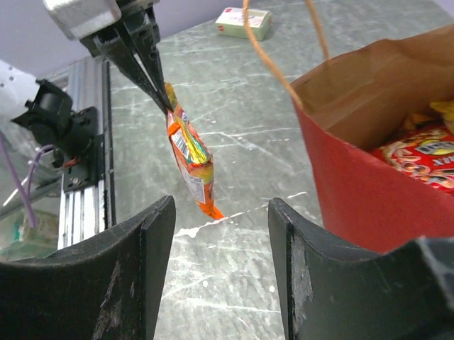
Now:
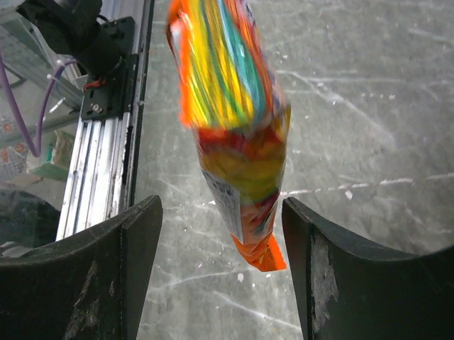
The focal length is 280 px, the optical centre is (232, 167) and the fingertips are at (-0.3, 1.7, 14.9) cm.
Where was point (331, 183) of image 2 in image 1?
[256, 204]
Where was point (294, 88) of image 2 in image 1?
[223, 143]
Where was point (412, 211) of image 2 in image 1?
[309, 212]
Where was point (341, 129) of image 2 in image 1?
[257, 166]
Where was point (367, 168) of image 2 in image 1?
[278, 190]
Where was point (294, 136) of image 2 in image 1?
[227, 176]
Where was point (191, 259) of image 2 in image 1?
[168, 280]
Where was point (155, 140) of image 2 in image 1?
[127, 198]
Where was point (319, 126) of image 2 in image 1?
[243, 167]
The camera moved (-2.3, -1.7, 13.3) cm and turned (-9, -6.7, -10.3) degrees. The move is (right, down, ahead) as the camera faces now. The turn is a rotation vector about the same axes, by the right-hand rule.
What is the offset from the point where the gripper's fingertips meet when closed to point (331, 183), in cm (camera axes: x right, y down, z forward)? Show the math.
In image 1: (256, 204)
Lens distortion: small
Corrected for the turn = (256, 204) rotated by (9, 6.7, 10.3) degrees = (286, 167)
Shift in x = 286 - 331 = -45 px
Pixels from centre = 286 - 232 = 54 px
Depth = (focal length · move right - pixels from centre · move ahead) / shift = (280 · (-2.3) - 54 · 13.3) / (-45) = (-644 - 718.2) / (-45) = -1362.2 / (-45) = 30.3 cm
Right of the camera ≈ 10.8 cm
Down from the camera ≈ 1.6 cm
From the fingertips = (right, down, depth) - fingertips = (10.8, 1.6, 30.3) - (-0.3, 1.7, 14.9) = (11.1, -0.1, 15.4) cm
If I closed now, would that point be between the fingertips? no
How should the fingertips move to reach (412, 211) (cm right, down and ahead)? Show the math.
In image 1: (309, 212)
Lens distortion: small
Corrected for the turn = (309, 212) rotated by (9, 6.7, 10.3) degrees = (338, 185)
Shift in x = 338 - 412 = -74 px
Pixels from centre = 338 - 232 = 106 px
Depth = (focal length · move right - pixels from centre · move ahead) / shift = (280 · (-2.3) - 106 · 13.3) / (-74) = (-644 - 1409.8) / (-74) = -2053.8 / (-74) = 27.8 cm
Right of the camera ≈ 18.2 cm
Down from the camera ≈ 4.4 cm
From the fingertips = (right, down, depth) - fingertips = (18.2, 4.4, 27.8) - (-0.3, 1.7, 14.9) = (18.5, 2.7, 12.9) cm
If I closed now, would that point be between the fingertips? no
